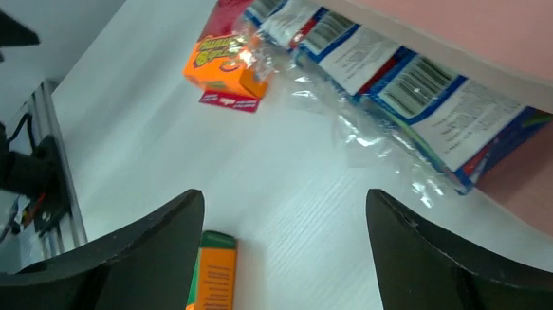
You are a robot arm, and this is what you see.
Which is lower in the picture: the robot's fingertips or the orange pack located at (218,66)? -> The robot's fingertips are lower in the picture.
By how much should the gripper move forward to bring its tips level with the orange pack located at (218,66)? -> 9.9 inches ahead.
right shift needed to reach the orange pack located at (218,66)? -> No
